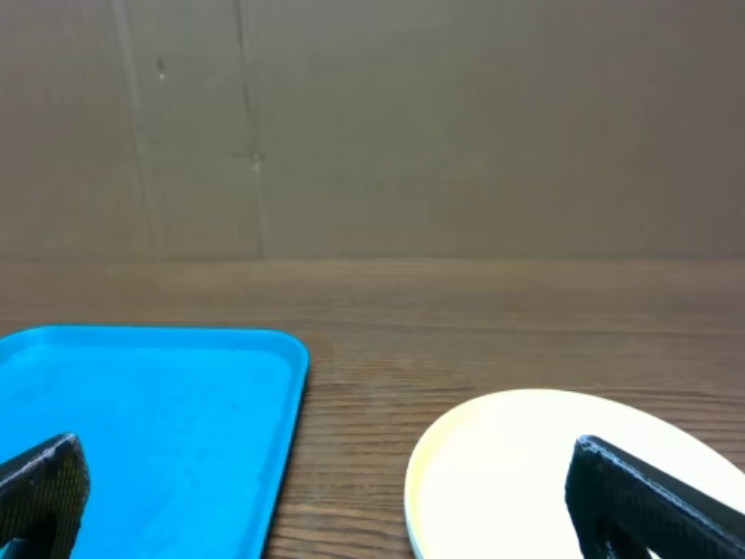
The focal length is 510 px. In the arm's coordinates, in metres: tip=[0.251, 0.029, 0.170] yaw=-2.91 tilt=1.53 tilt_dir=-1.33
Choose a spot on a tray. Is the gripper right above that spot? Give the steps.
Tray: pixel (176, 398)
Going straight down, the gripper lands: below the picture
Gap right in the picture ≈ -0.131 m
Gap up in the picture ≈ 0.243 m
Picture right, in the arm's axes = (cos(yaw), sin(yaw)) = (cos(-2.91), sin(-2.91)) = (-0.973, -0.230)
Picture up, in the arm's axes = (-sin(yaw), cos(yaw)) = (0.230, -0.973)
Move = gap right · picture right + gap up · picture up = -0.131 · (-0.973, -0.230) + 0.243 · (0.230, -0.973) = (0.183, -0.206) m
Goal = tip + move = (0.251, 0.029) + (0.183, -0.206) = (0.434, -0.177) m
Distance to move = √(0.183² + (-0.206)²) = 0.276 m
Lined up (within 0.02 m)? 0.276 ≥ 0.02, so no
